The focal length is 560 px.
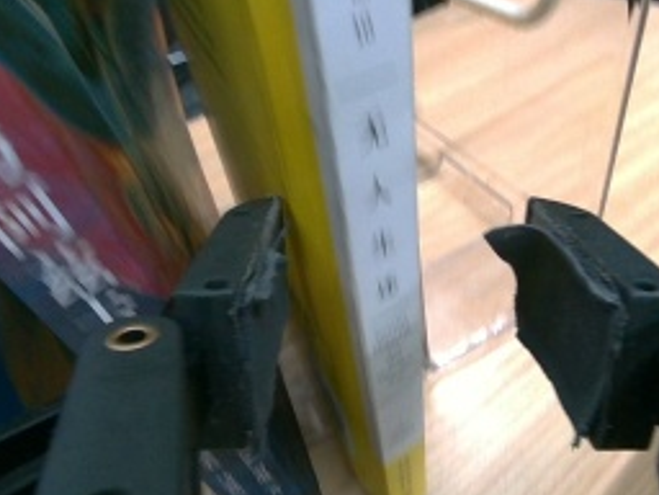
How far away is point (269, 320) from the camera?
8.6 cm

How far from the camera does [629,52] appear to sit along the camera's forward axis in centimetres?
15.9

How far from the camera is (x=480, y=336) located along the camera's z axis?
0.702ft

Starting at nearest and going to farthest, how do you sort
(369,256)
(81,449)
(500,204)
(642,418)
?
(81,449) → (642,418) → (369,256) → (500,204)

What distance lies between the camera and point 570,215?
9.6 centimetres

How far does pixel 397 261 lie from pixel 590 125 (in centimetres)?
11.7

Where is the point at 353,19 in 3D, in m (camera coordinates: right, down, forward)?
(0.004, -0.033, 0.081)

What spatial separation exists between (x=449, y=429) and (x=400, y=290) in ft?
0.324

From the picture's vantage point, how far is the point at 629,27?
0.510 feet

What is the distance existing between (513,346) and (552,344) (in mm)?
124

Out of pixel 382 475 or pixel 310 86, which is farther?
pixel 382 475

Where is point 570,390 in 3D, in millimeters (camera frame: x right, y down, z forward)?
(38, 23, 86)

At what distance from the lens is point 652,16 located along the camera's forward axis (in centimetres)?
38.3

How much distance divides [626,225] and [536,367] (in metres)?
0.090

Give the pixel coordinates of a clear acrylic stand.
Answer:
[477,207]

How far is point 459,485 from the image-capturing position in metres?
0.175

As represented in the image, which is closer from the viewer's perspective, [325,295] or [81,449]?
[81,449]

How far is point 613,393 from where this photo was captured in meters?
0.076
